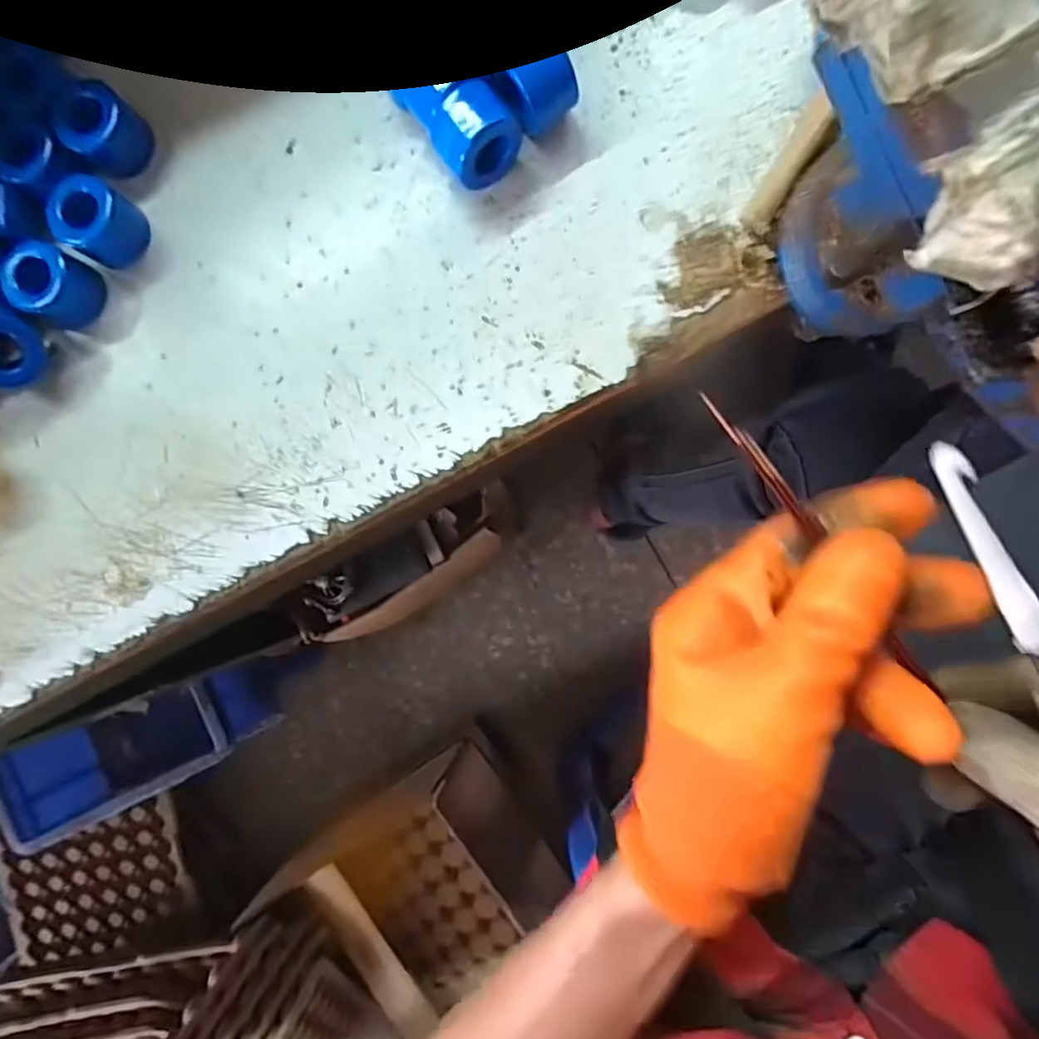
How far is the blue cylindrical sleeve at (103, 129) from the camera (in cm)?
23.2
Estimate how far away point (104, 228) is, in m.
0.220
